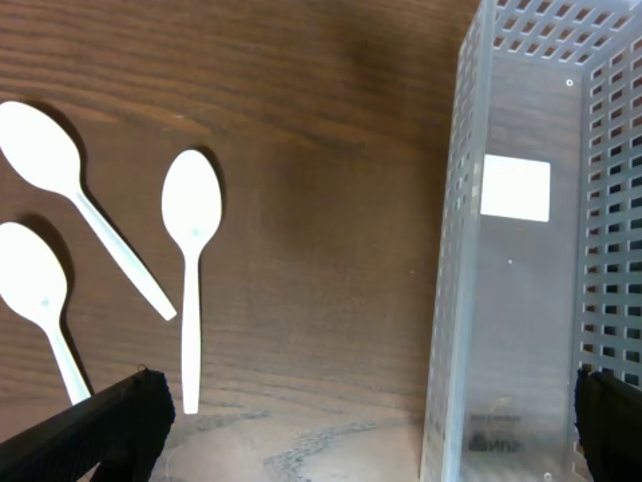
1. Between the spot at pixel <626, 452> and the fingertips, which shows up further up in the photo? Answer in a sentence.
In the photo, the fingertips appear further up.
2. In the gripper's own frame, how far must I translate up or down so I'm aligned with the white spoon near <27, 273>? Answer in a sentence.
The up/down move of the end effector in its own frame that lines it up with the white spoon near <27, 273> is 66 millimetres down.
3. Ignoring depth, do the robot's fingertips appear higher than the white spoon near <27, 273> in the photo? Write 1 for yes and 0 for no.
0.
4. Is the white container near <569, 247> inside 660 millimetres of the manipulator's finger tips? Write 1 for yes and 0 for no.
1
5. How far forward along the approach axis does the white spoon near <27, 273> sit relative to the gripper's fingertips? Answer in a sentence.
It's 163 millimetres.
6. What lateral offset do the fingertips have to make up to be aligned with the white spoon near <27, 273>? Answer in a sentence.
I'd say 214 millimetres to the left.
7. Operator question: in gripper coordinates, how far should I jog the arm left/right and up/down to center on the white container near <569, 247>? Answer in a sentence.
The gripper should go 150 millimetres to the right and 74 millimetres down.
